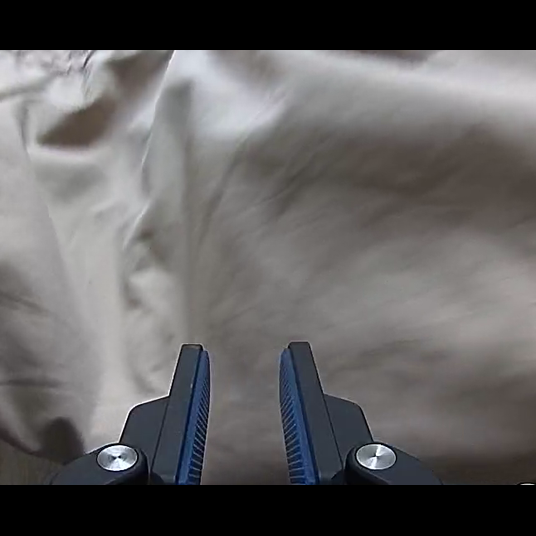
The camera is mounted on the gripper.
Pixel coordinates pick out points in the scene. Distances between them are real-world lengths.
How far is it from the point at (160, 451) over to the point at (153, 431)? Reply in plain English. That's roughly 0.8 centimeters.
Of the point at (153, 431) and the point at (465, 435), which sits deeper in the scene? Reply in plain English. It would be the point at (465, 435).
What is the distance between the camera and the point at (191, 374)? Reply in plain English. It's about 10.9 centimeters away.
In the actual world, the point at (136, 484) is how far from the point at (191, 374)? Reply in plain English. Looks like 3.5 centimeters.
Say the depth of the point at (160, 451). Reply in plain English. I'd estimate 8.3 centimeters.
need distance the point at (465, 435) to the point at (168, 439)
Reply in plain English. Approximately 8.0 centimeters.
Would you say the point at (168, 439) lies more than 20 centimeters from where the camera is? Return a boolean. False
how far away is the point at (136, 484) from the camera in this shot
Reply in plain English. Approximately 7.6 centimeters.
